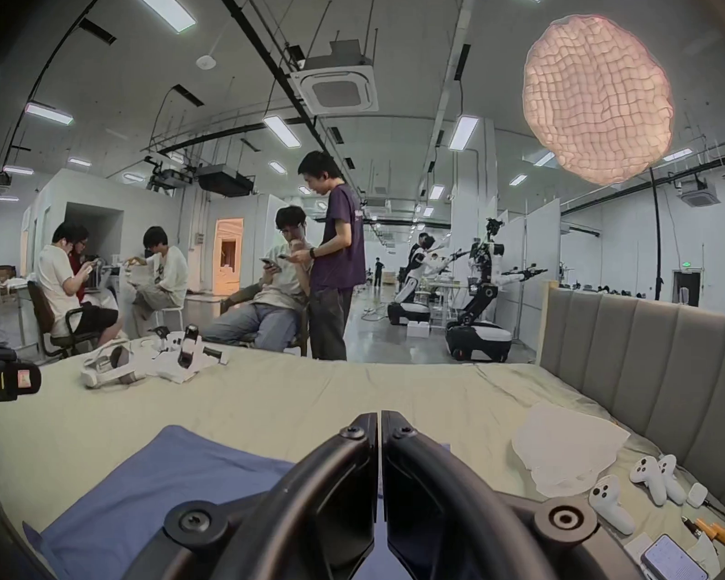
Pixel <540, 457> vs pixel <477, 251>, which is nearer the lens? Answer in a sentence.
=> Pretty sure it's pixel <540, 457>.
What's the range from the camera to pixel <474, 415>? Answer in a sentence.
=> Its depth is about 0.60 m.
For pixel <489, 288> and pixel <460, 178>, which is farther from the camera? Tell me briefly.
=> pixel <460, 178>
